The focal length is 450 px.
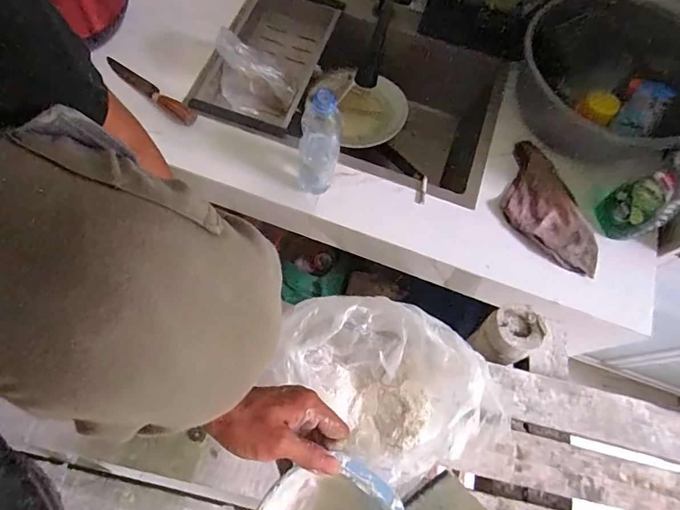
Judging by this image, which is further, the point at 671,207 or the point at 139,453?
the point at 671,207

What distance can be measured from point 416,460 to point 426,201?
1.546ft

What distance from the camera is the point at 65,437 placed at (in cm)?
53.9

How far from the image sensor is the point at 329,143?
71.4 centimetres

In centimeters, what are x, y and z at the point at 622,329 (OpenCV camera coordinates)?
(47.4, 12.2, 81.5)

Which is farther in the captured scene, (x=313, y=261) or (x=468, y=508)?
(x=313, y=261)

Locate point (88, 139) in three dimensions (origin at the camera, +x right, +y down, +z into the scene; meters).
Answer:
(-0.163, -0.075, 0.276)

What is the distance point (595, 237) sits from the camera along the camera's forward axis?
0.844 metres

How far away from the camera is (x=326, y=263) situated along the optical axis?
146.9cm

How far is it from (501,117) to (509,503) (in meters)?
0.675

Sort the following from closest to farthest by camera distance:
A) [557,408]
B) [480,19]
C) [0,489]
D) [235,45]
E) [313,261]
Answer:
1. [0,489]
2. [557,408]
3. [235,45]
4. [480,19]
5. [313,261]

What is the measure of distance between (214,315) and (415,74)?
1114 millimetres

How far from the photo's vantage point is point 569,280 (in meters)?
0.830

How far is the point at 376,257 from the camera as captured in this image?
891 mm

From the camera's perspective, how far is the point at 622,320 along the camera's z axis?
0.799m

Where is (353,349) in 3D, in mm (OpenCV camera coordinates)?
(15, 114, 561)

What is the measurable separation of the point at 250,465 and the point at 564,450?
1.269 feet

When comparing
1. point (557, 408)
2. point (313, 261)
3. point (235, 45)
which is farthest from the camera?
point (313, 261)

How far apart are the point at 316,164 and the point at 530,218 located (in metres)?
0.408

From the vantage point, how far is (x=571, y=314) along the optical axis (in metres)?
0.829

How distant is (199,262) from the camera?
0.577 ft

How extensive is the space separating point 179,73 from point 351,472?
875 millimetres

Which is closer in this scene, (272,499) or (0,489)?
(272,499)
